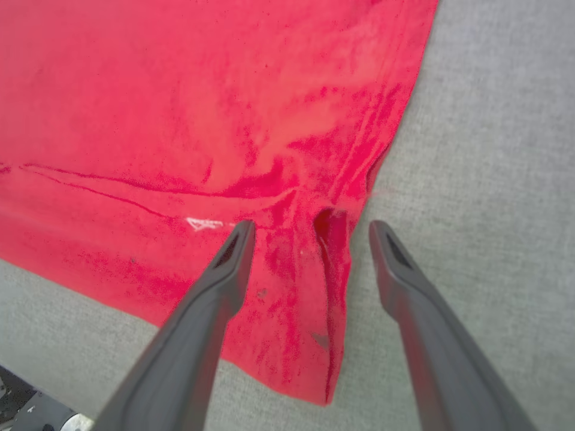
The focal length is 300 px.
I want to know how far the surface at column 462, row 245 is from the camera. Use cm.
Approximately 12.6 cm.
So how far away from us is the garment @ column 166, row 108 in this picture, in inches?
I'd say 6.7 in.
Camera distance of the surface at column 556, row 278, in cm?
It's 11.6 cm away.
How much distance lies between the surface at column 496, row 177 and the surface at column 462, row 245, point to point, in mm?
Looks like 36 mm.
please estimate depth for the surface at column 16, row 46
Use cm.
20.8 cm, roughly.
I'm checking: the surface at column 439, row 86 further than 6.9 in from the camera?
Nope.
